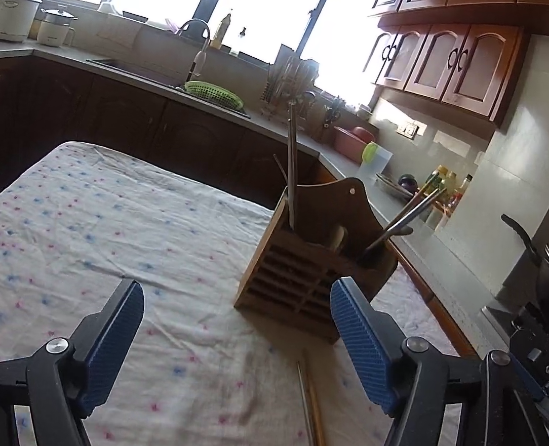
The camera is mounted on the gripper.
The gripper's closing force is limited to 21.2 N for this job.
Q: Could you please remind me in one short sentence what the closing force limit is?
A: The closing force limit is 21.2 N.
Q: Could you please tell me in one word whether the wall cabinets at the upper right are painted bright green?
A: Brown
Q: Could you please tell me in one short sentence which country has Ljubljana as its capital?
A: Ljubljana is the capital of Slovenia.
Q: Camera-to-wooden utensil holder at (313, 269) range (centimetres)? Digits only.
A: 37.9
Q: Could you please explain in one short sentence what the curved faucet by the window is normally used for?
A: It is normally used to supply water at the sink.
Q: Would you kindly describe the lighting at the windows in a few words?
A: Very bright, overexposed daylight
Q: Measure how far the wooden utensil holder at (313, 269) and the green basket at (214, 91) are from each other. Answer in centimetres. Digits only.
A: 136.2
